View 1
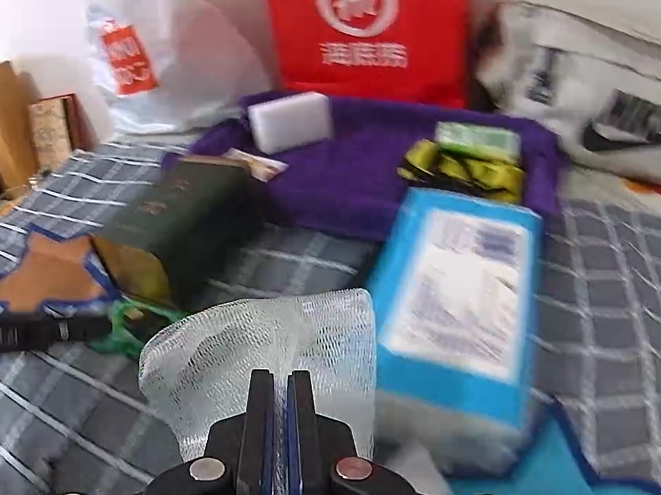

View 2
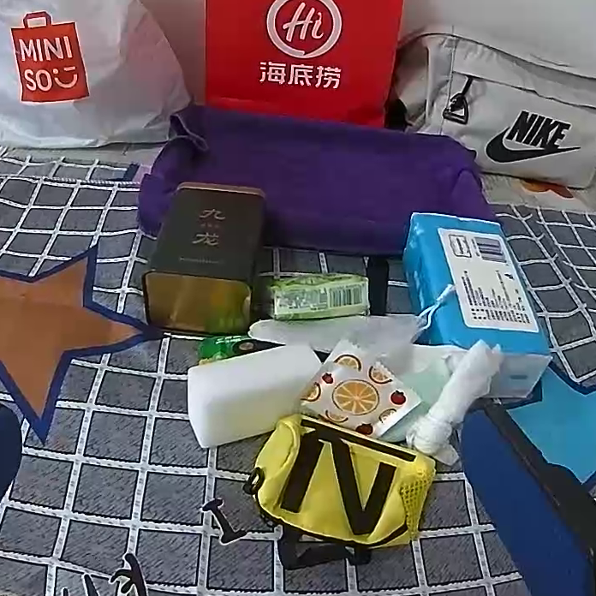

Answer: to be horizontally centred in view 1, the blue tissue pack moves left.
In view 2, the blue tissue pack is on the right.
